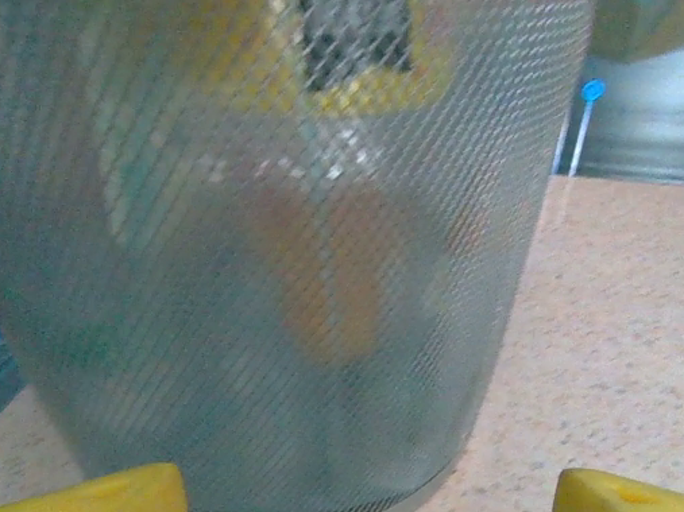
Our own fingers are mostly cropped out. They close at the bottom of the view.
**Question:** Please give the horizontal and the vertical move that line up the jaws with the orange bottle at (323,280). Say it as you would aloud.
**Answer:** One centimetre to the left, then two centimetres up

**Question:** Determine the axial distance between the fingertips and the orange bottle at (323,280). Say it as you would aloud.
**Answer:** Five centimetres

